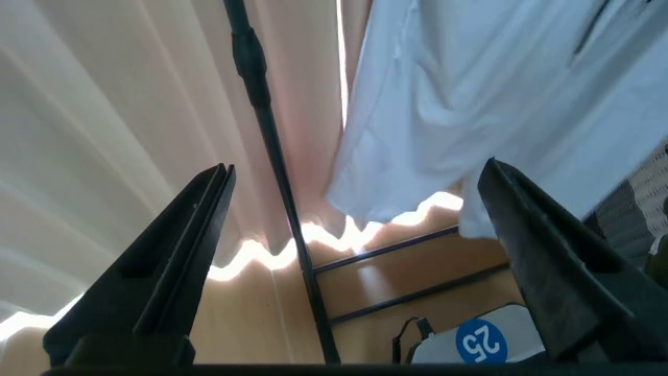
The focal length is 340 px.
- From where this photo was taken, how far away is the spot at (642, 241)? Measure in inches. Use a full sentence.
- The spot at (642, 241) sits 28.4 inches from the camera.
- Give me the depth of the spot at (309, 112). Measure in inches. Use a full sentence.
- The z-distance from the camera to the spot at (309, 112) is 27.6 inches.
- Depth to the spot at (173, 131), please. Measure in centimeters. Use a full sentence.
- The range from the camera to the spot at (173, 131) is 61.9 centimeters.
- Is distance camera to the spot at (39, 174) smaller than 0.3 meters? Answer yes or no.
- no
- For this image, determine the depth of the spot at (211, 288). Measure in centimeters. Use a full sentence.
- Relative to the camera, the spot at (211, 288) sits at a depth of 105.8 centimeters.
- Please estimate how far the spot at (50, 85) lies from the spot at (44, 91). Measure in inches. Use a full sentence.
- From the spot at (50, 85) to the spot at (44, 91) it is 0.6 inches.
